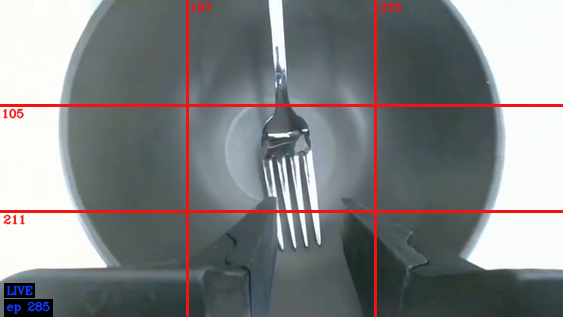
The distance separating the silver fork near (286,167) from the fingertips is 5.0 centimeters.
